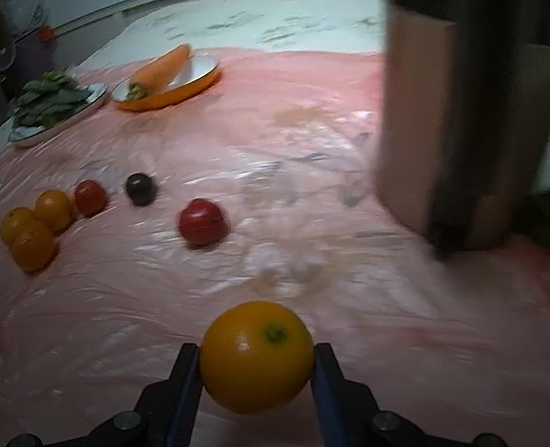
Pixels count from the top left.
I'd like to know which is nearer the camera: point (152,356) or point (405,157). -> point (152,356)
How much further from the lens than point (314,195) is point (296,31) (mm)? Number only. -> 381
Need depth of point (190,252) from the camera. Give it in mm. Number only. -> 241
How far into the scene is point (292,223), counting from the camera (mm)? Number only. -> 251
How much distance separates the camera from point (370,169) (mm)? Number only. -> 308
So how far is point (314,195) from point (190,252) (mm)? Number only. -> 103
